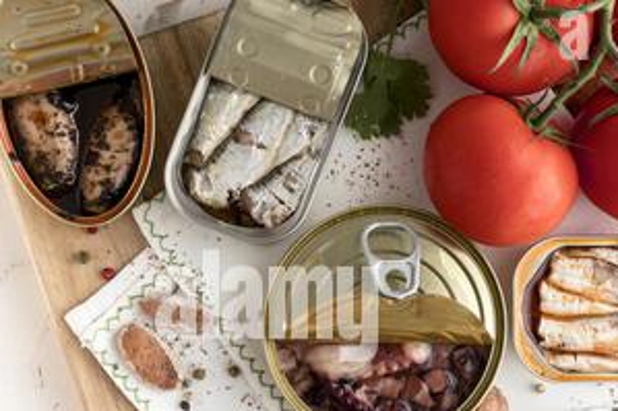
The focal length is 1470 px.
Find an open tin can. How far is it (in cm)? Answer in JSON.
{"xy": [406, 331], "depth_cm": 62.3}
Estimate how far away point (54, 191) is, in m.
0.637
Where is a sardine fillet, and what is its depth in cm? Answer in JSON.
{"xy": [608, 333], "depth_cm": 63.1}
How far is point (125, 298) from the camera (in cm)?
65.0
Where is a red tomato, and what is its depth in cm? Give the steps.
Position in the image: (497, 172)
Endpoints: (435, 120), (557, 224)
Apparent span = sqrt((557 - 435)**2 + (224 - 120)**2) = 160 px
Actual span ~ 6.4 cm
Distance from the camera = focal length * actual span / apparent span = 1470 * 6.4 / 160 = 58.8 cm
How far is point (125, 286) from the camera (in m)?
0.650
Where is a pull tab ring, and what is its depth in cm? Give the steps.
Position in the image: (393, 271)
Endpoints: (379, 224), (406, 298)
Apparent span = sqrt((406 - 379)**2 + (298 - 224)**2) = 79 px
Actual span ~ 3.3 cm
Distance from the camera = focal length * actual span / apparent span = 1470 * 3.3 / 79 = 61.4 cm
